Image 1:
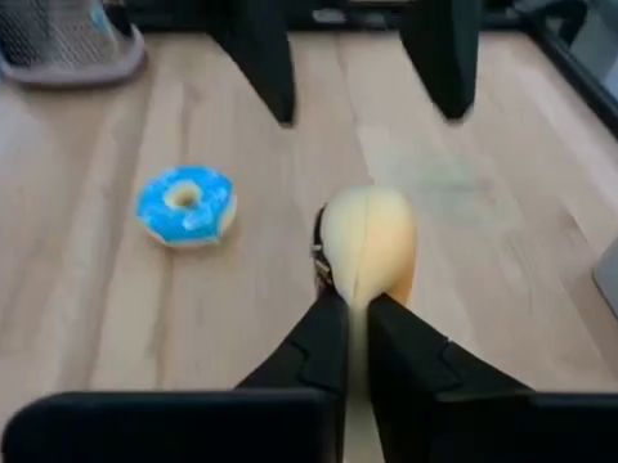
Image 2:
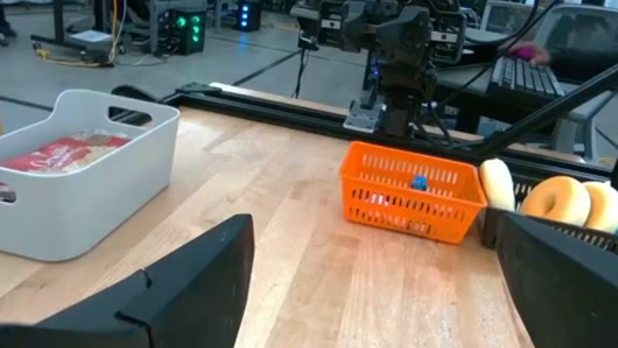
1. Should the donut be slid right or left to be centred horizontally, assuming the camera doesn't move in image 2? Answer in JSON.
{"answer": "left"}
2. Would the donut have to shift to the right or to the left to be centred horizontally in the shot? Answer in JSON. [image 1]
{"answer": "right"}
